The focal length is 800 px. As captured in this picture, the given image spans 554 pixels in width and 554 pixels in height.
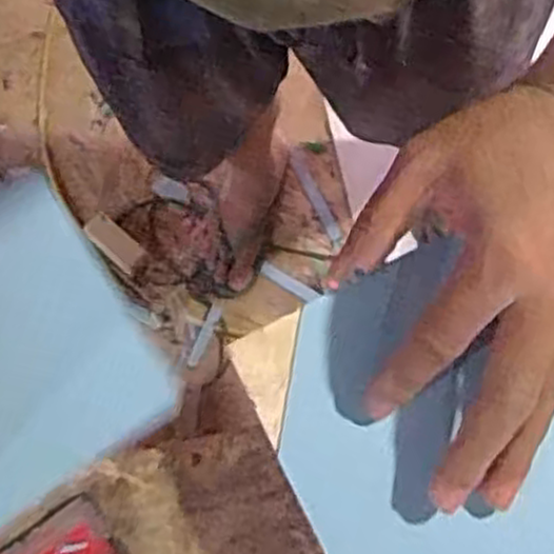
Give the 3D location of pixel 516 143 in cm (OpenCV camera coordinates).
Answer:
(9.7, -5.5, 32.9)

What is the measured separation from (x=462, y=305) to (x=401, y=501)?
9.3cm

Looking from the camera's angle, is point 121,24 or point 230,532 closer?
point 230,532

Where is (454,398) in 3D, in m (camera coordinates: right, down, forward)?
(0.078, 0.053, 0.369)

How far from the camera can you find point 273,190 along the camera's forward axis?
123.9cm

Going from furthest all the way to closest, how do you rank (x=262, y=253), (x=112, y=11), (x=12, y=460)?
(x=262, y=253) > (x=112, y=11) > (x=12, y=460)

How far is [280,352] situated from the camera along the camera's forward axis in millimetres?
375

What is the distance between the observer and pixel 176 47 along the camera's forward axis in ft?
2.290

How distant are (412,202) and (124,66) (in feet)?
1.348

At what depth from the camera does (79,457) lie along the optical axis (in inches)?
13.66

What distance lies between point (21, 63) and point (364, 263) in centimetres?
104.9

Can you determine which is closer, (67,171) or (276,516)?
(276,516)

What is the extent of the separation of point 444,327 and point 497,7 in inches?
11.81

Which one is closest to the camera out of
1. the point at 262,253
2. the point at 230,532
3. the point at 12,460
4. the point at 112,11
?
the point at 12,460

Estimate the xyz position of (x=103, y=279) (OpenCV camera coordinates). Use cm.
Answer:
(-7.9, 0.1, 36.4)

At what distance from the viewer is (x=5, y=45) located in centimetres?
124.7

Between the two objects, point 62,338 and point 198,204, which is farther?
point 198,204

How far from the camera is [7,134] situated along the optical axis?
1234mm

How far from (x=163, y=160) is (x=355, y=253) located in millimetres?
415

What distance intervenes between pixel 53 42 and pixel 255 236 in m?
0.460

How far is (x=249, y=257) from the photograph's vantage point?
1231mm

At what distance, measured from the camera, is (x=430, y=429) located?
0.368 m

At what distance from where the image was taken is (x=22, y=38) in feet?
4.113
